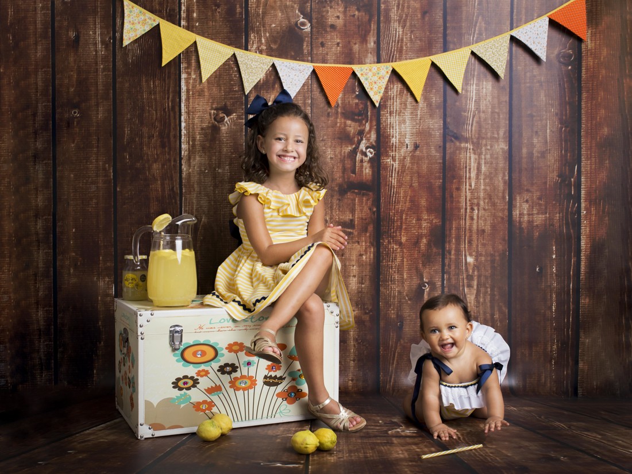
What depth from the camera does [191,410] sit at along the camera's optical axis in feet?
4.97

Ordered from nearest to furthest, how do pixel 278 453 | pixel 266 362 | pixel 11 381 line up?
pixel 278 453 → pixel 266 362 → pixel 11 381

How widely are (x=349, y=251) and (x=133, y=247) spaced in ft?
2.46

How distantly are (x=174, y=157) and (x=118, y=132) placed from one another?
220 millimetres

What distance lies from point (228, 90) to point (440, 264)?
3.26 ft

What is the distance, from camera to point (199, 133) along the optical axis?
77.2 inches

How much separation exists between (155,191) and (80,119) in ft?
1.21

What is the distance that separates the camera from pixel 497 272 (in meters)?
1.99

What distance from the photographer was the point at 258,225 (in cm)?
171

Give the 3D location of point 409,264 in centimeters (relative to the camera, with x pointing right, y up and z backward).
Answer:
(34, -10, -199)

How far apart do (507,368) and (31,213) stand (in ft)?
5.93

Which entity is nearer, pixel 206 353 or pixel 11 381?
pixel 206 353

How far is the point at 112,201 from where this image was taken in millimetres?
1964

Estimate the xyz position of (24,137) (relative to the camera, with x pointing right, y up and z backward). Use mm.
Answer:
(-1044, 356, -1950)

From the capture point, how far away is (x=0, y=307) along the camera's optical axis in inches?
77.1

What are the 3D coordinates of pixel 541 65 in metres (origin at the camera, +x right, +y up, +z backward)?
(0.81, 0.62, -1.97)

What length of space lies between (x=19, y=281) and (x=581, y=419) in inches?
76.2

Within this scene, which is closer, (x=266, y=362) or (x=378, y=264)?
(x=266, y=362)

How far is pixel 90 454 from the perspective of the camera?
132 cm

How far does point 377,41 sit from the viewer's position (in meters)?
1.97

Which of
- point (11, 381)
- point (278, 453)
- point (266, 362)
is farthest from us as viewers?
point (11, 381)

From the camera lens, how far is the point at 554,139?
1.98m
